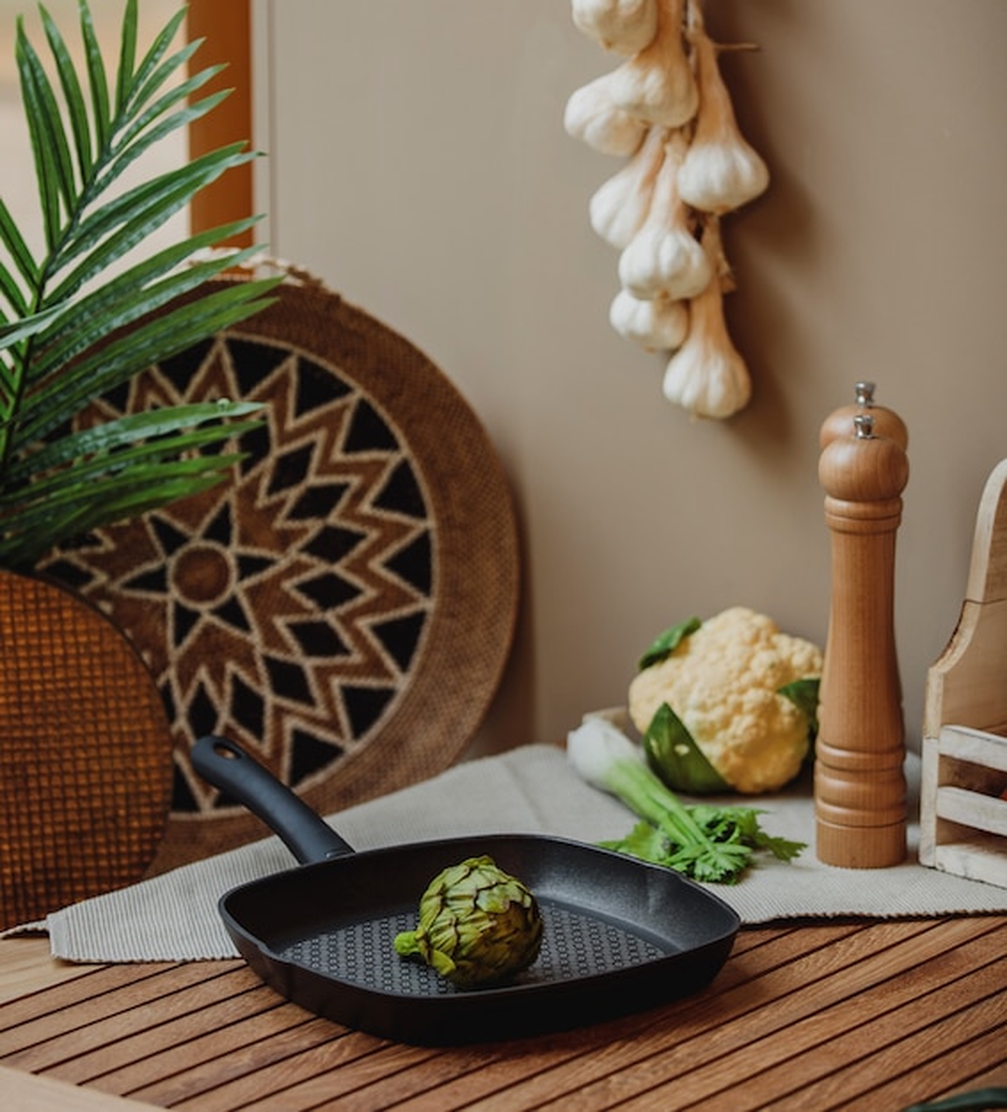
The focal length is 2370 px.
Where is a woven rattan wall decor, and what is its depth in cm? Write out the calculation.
Pixel: (318, 569)
Edge pixels: (260, 835), (350, 308)
Apparent size = sqrt((350 - 260)^2 + (835 - 308)^2) = 535 px
True size: about 42.1 cm
Depth = focal length * true size / apparent size = 2370 * 42.1 / 535 = 186.5 cm
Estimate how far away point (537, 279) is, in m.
1.864
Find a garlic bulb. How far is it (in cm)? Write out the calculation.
Pixel: (707, 356)
Edge pixels: (707, 416), (713, 219)
Apparent size = sqrt((713 - 707)^2 + (416 - 219)^2) = 197 px
True size: about 14.2 cm
Depth = focal length * true size / apparent size = 2370 * 14.2 / 197 = 170.8 cm
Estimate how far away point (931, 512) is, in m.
1.646
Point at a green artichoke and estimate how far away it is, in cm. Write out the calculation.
Pixel: (475, 926)
Edge pixels: (395, 942), (540, 913)
Apparent size = sqrt((540 - 395)^2 + (942 - 913)^2) = 148 px
True size: about 8.4 cm
Depth = focal length * true size / apparent size = 2370 * 8.4 / 148 = 134.5 cm
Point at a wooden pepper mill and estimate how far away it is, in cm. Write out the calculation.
Pixel: (862, 656)
Edge pixels: (858, 865), (865, 407)
Apparent size = sqrt((865 - 858)^2 + (865 - 407)^2) = 458 px
True size: about 29.2 cm
Depth = focal length * true size / apparent size = 2370 * 29.2 / 458 = 151.1 cm
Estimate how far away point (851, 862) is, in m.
1.524
